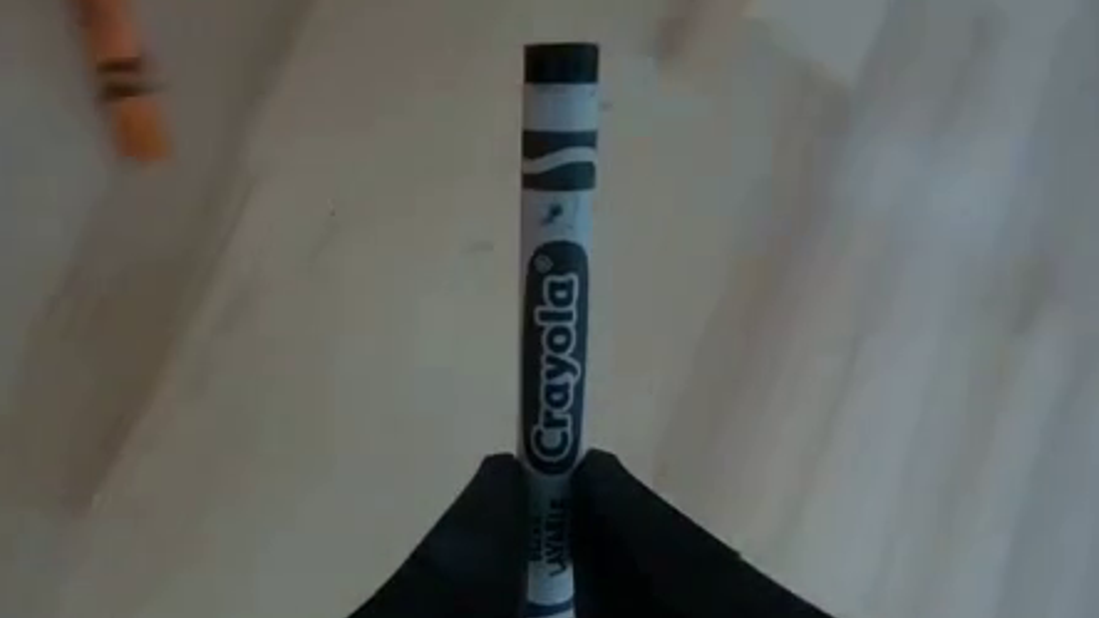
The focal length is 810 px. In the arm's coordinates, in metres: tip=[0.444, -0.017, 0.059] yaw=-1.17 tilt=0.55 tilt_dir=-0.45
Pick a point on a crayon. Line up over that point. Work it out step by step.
Crayon: at (561, 63)
Spot straight below the gripper: (389, 434)
Gap right in the image ≈ -0.009 m (measured in the arm's xy plane; from this camera angle, the point appears right of the landing spot)
Gap up in the image ≈ 0.050 m
Image right, in the arm's axes = (cos(yaw), sin(yaw)) = (cos(-1.17), sin(-1.17)) = (0.390, -0.921)
Image up, in the arm's axes = (-sin(yaw), cos(yaw)) = (0.921, 0.390)
Move = gap right × image right + gap up × image up = -0.009 × (0.390, -0.921) + 0.050 × (0.921, 0.390) = (0.043, 0.028) m
New position = tip + move = (0.444, -0.017) + (0.043, 0.028) = (0.487, 0.011) m
Length of the move = √(0.043² + 0.028²) = 0.051 m
Lined up already (within 0.02 m)? 0.051 ≥ 0.02, so no
